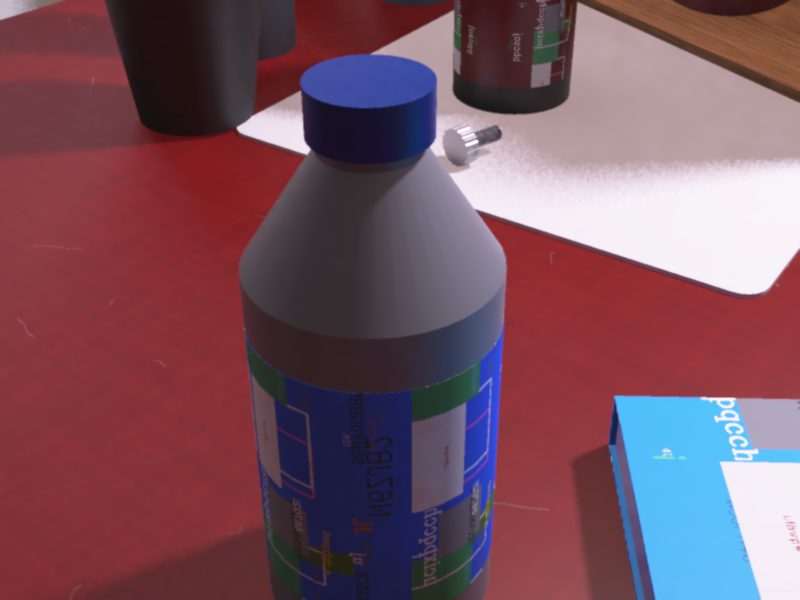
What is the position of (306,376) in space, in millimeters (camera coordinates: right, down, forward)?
(-21, 17, 252)

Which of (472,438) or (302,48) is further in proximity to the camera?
(302,48)

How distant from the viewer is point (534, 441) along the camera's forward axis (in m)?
0.37

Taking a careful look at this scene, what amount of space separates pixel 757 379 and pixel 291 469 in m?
0.20

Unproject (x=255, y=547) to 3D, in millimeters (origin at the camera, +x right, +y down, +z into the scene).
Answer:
(-44, 75, 335)

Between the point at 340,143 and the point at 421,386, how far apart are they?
58mm

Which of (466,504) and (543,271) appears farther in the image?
(543,271)

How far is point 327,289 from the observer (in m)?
0.24

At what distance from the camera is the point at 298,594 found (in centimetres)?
29.9

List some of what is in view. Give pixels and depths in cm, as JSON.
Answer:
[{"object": "bottle", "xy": [374, 350], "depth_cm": 24.3}]

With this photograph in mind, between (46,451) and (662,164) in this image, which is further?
(662,164)

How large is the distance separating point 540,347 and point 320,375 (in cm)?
18.3

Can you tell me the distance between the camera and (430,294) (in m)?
0.24

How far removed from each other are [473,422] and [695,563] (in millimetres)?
81

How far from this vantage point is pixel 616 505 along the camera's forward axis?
0.35 meters

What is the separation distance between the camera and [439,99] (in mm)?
606

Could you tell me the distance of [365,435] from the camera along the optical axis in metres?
0.26

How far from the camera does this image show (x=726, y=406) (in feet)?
1.17
